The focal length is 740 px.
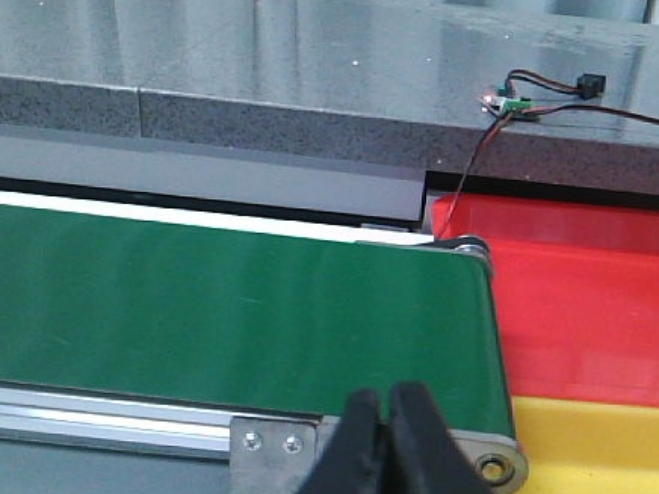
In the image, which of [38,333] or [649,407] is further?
[649,407]

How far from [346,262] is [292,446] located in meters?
0.131

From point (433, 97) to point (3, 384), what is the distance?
0.419m

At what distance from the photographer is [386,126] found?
0.555 meters

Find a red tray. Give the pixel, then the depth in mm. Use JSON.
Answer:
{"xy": [658, 307], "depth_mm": 515}

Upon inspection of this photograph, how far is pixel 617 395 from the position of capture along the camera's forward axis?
1.210ft

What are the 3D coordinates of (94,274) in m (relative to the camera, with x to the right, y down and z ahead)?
(-0.114, 0.013, 0.372)

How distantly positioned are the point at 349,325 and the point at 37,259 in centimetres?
16.1

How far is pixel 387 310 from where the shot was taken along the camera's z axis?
0.359 m

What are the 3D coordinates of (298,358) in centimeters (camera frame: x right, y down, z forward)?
(-1.3, 4.8, 32.0)

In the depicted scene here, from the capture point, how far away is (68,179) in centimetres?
61.7

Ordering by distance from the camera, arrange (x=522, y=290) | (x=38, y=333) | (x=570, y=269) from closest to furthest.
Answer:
(x=38, y=333) < (x=522, y=290) < (x=570, y=269)

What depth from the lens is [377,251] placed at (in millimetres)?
410

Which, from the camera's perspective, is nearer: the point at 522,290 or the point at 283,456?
the point at 283,456

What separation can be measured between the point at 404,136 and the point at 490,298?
212mm

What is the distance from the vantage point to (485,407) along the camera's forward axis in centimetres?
29.8

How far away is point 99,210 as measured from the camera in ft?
1.959

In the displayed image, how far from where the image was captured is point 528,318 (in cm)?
49.3
